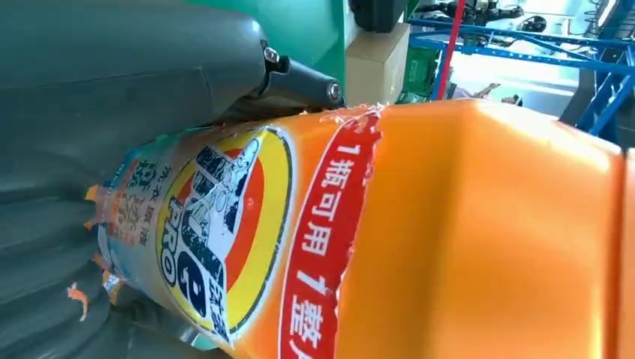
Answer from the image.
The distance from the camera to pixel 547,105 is 469.9 centimeters.
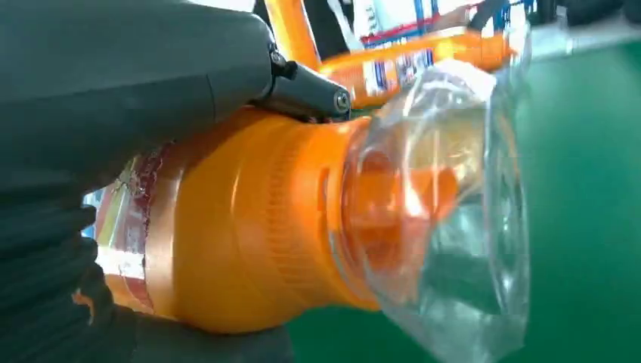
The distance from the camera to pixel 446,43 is 44.2 centimeters.
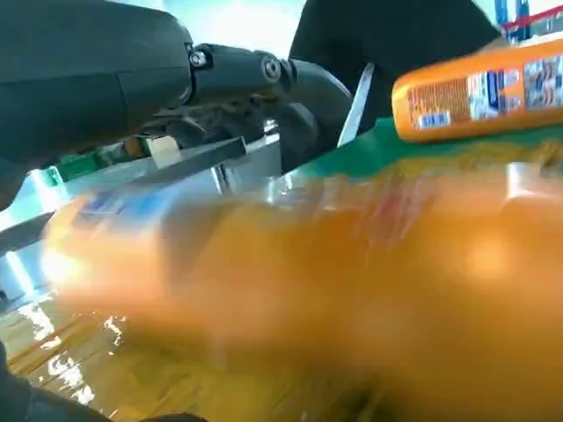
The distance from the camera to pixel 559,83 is 39.1 centimeters.
